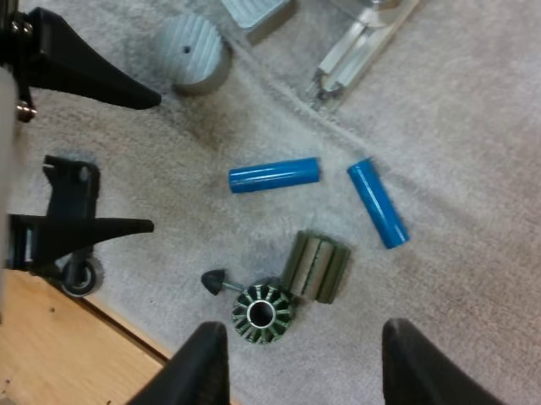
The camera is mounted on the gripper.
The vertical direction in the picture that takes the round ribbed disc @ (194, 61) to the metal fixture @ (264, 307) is down.
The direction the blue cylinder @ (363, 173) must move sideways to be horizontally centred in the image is left.
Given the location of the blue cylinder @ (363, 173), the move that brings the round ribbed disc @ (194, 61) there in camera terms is 118 millimetres to the right, 78 millimetres down and 2 millimetres back.
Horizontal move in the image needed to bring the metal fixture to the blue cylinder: right.
